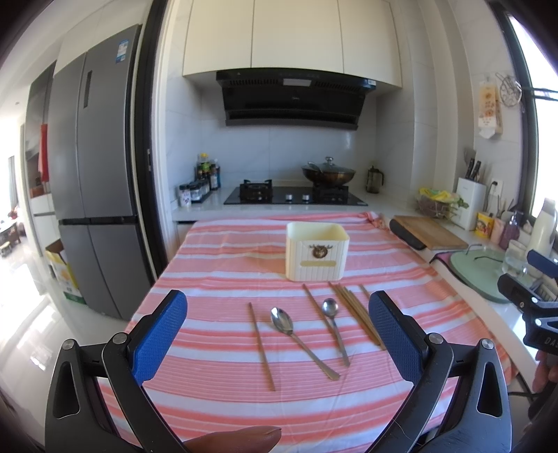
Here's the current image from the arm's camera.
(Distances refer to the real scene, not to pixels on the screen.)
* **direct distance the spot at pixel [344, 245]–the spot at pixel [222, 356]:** 380 mm.
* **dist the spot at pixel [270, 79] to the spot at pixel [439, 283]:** 1200 mm.
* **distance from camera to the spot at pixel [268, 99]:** 1125 mm.
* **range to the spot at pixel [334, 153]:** 1426 mm.
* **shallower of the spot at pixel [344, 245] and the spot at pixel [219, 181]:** The spot at pixel [344, 245].
